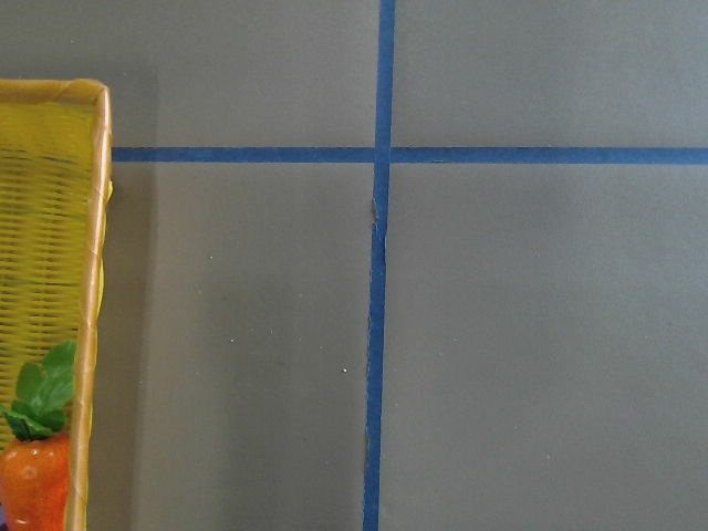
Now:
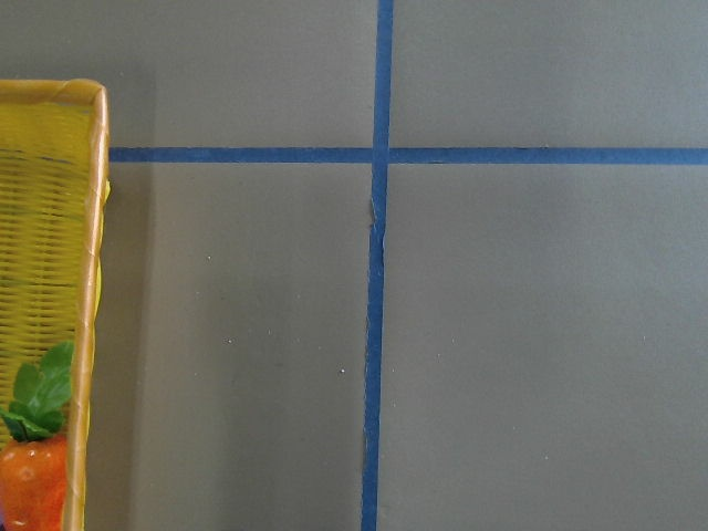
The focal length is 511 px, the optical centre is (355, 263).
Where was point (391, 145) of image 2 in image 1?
[392, 145]
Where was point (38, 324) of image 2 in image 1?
[40, 324]
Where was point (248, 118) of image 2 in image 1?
[250, 118]
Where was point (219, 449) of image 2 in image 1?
[221, 448]
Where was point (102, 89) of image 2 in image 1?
[105, 88]
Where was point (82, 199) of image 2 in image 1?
[85, 199]
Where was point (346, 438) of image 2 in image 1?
[348, 437]
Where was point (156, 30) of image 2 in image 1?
[158, 30]
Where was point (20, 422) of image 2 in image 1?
[23, 420]
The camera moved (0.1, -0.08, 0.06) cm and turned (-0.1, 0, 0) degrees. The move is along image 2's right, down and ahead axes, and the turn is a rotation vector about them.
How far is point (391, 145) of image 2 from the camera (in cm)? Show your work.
In image 1: (392, 145)
Lens distortion: small
With the camera's turn undone = (392, 145) rotated by (0.1, 0, 0) degrees = (392, 144)
Disparity in x = 392 - 391 = 1 px, too small to triangulate
Depth by eye: about 33.4 cm
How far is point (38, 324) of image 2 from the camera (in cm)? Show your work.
In image 1: (40, 324)
Lens distortion: small
With the camera's turn undone = (40, 324) rotated by (0.1, 0, 0) degrees = (40, 323)
Disparity in x = 40 - 38 = 2 px, too small to triangulate
Depth by eye: about 34.5 cm
